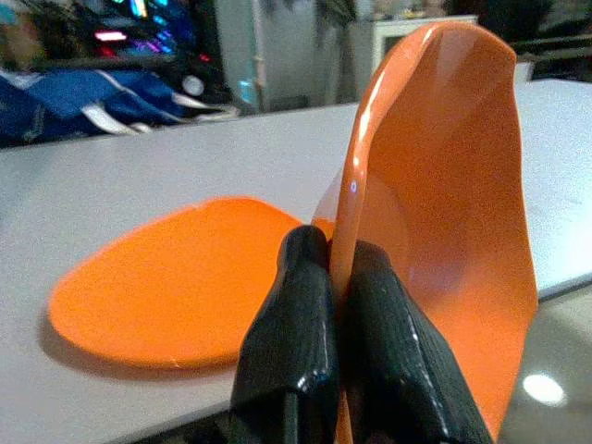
Q: depth of the orange plate at pixel (176, 282)
Give it in millimetres. No need to be exact. Don't use digits.
A: three hundred seventeen millimetres
Q: Is point (255, 121) nearer than 300 millimetres to the camera or not? Write 1 for yes and 0 for no.
A: 0
Q: So how far is point (451, 326) from the orange plate at pixel (176, 282), in millimetres? No need to be exact. Don't use digits.
A: two hundred twenty-one millimetres
Q: what is distance between point (214, 226) and point (42, 103)
Give it in millimetres. No need to be exact. Don't use digits.
A: six hundred thirty-four millimetres
Q: What depth does the camera see point (10, 24) at, in millimetres? No need to be exact. Don't use digits.
A: nine hundred sixty-eight millimetres
